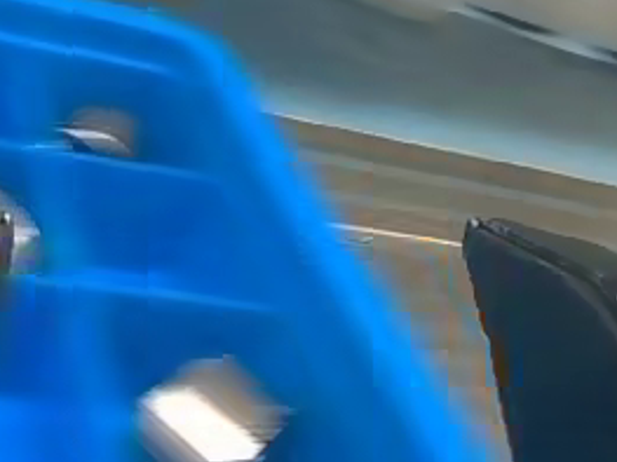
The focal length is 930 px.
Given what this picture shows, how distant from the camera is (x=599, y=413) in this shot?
8.2cm

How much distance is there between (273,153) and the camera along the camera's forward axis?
9.87 inches

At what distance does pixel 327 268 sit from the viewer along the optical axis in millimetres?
213

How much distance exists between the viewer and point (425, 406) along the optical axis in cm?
18.7

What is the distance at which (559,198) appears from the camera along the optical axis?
16.22 inches

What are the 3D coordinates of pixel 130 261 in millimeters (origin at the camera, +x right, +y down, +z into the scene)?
(-49, 8, 247)

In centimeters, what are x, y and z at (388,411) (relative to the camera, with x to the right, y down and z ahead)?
(1.4, 3.4, 18.3)

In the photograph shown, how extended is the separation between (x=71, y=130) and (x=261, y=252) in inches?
2.94

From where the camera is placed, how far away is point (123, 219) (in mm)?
245

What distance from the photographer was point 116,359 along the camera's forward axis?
0.665 feet

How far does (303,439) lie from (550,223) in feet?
0.822

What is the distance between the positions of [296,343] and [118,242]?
0.217ft

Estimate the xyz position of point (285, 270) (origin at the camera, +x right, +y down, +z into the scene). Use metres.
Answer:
(-0.006, 0.009, 0.216)

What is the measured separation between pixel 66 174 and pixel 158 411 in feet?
0.266

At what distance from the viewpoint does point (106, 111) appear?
0.897 ft

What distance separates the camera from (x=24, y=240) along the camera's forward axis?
0.210m

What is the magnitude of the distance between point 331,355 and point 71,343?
55 mm
